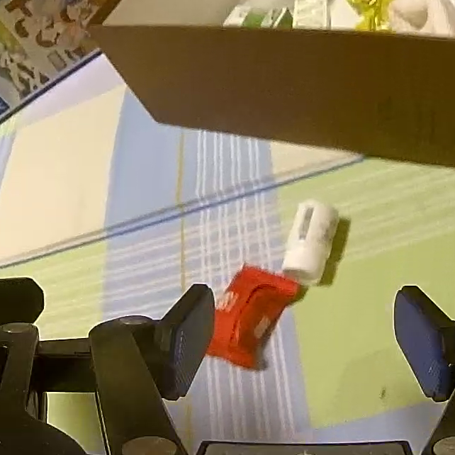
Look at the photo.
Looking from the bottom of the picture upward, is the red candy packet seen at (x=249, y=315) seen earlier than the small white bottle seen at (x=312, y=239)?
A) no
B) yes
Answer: B)
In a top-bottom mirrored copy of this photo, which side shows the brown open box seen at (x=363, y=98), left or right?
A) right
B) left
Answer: A)
